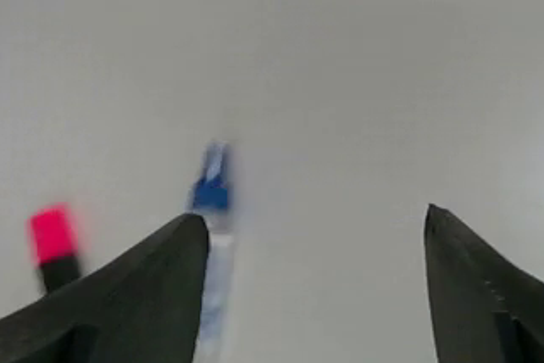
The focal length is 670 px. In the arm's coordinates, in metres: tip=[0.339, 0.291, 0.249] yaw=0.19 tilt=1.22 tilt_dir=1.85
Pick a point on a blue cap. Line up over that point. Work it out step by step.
Blue cap: pixel (212, 185)
Spot straight below the gripper: (441, 309)
Gap right in the picture ~ -0.133 m
Gap up in the picture ~ 0.076 m
Picture right, in the arm's axes = (cos(yaw), sin(yaw)) = (cos(0.19), sin(0.19)) = (0.982, 0.189)
Picture up, in the arm's axes = (-sin(yaw), cos(yaw)) = (-0.189, 0.982)
Move = gap right * picture right + gap up * picture up = -0.133 * (0.982, 0.189) + 0.076 * (-0.189, 0.982) = (-0.145, 0.049) m
New position = tip + move = (0.339, 0.291) + (-0.145, 0.049) = (0.194, 0.340) m
Distance to move = sqrt((-0.145)**2 + 0.049**2) = 0.153 m
Lined up already (within 0.02 m)? 0.153 >= 0.02, so no
